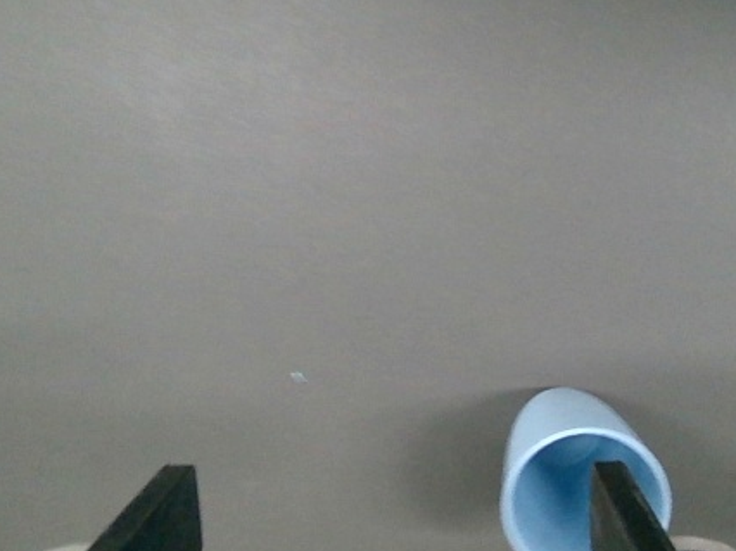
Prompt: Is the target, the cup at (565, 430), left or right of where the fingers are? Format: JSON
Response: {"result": "right"}

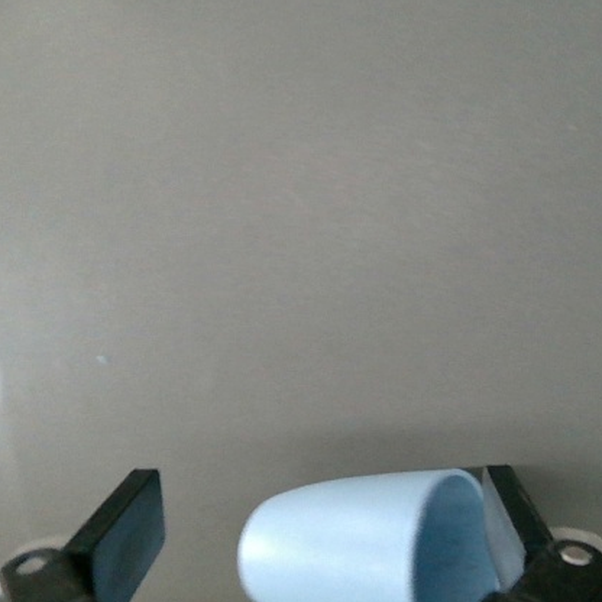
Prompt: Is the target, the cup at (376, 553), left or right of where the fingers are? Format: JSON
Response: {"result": "right"}

